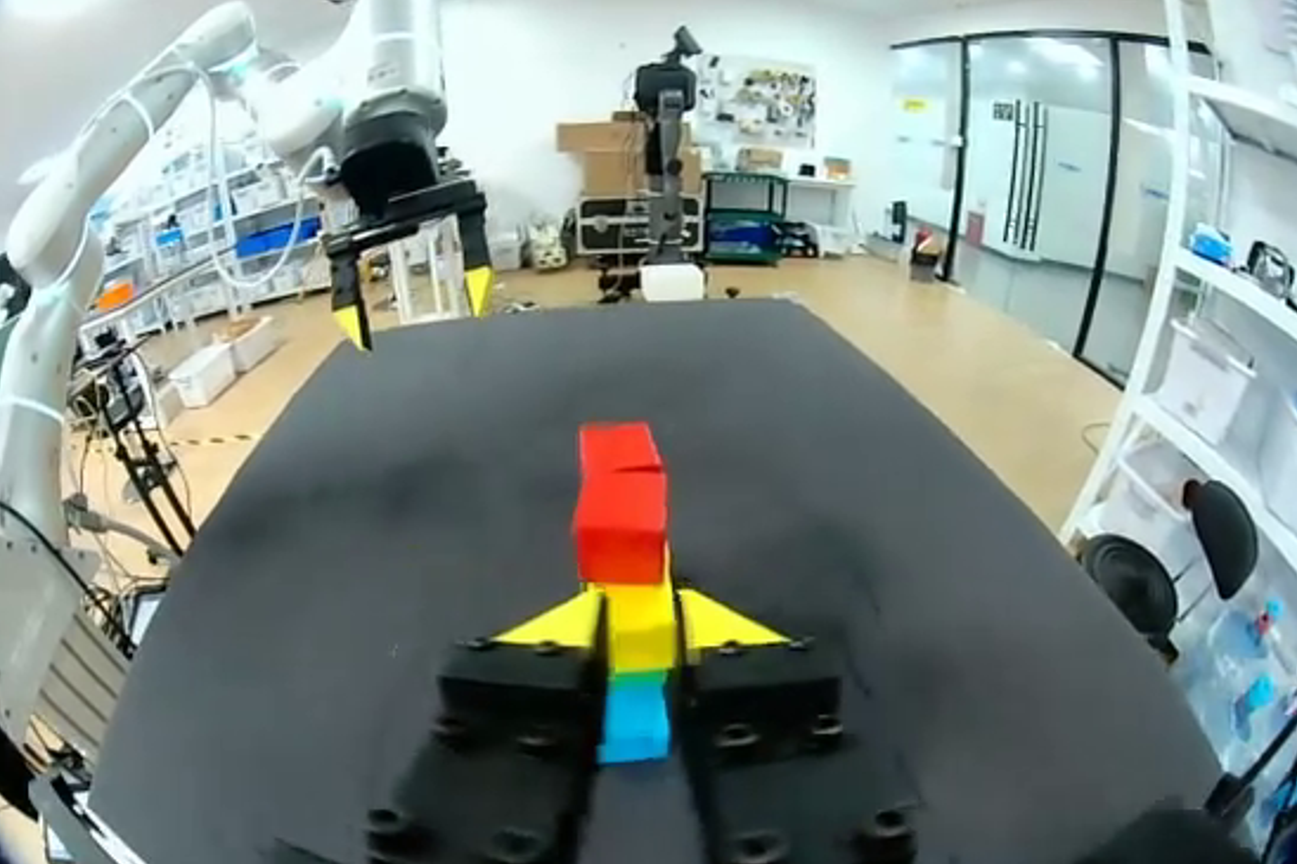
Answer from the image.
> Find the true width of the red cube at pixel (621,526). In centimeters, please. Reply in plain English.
The true width of the red cube at pixel (621,526) is 3.0 centimetres.
